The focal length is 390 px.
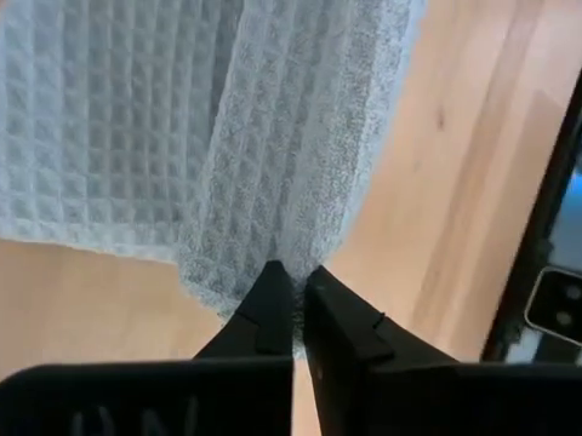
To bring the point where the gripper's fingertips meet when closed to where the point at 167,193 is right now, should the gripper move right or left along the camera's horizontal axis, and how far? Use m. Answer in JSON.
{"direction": "left", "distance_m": 0.045}

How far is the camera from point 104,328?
13.7cm

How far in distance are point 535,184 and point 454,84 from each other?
0.119 meters

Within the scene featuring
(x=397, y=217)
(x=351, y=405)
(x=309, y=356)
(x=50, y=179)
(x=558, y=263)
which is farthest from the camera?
(x=558, y=263)

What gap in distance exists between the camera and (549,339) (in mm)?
279

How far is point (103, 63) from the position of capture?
4.72 inches

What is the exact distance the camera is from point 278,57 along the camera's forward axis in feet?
0.324

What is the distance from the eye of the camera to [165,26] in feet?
0.421

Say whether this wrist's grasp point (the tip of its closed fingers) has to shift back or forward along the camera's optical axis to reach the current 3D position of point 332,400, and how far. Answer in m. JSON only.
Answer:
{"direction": "back", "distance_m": 0.039}

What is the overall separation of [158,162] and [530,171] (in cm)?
25.7

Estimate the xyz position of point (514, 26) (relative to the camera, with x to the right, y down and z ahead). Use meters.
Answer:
(0.130, -0.112, 0.239)

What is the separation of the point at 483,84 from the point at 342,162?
0.582 ft

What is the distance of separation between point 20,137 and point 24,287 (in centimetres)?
4.8

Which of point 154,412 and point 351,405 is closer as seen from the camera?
point 154,412

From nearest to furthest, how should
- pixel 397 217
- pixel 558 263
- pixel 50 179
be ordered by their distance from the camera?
1. pixel 50 179
2. pixel 397 217
3. pixel 558 263

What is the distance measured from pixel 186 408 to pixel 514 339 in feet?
1.028

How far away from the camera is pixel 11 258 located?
11.7cm

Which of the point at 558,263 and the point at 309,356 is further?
the point at 558,263

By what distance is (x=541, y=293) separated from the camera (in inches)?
11.19

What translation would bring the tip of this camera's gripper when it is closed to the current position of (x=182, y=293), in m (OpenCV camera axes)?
(-0.044, 0.010, 0.043)

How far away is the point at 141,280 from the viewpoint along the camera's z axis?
142mm

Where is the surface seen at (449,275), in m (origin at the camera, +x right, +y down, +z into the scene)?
(0.098, 0.036, 0.252)

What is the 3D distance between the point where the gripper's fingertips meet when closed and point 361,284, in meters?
0.106

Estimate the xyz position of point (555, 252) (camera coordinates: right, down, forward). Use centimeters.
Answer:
(18.5, 2.4, 28.9)

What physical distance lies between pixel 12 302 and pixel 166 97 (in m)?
0.085

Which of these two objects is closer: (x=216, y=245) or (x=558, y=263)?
(x=216, y=245)

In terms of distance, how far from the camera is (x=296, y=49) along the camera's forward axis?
0.098m
